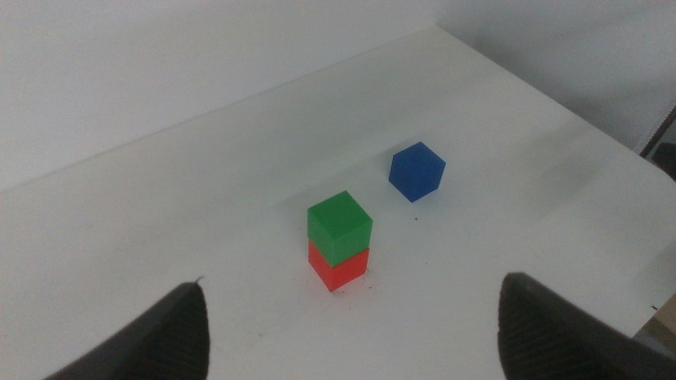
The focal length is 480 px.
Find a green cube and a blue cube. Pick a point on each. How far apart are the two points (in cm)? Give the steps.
Green cube: at (339, 221), depth ≈ 48.8 cm
Blue cube: at (416, 169), depth ≈ 60.8 cm
Gap across the image ≈ 11.4 cm
Depth gap = 60.8 − 48.8 = 12.0 cm
Total distance = √(gap across the image² + depth gap²) = √(11.4² + 12.0²) = 16.6 cm
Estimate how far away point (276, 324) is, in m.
0.52
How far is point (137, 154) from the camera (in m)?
0.69
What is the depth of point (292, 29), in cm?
74.3
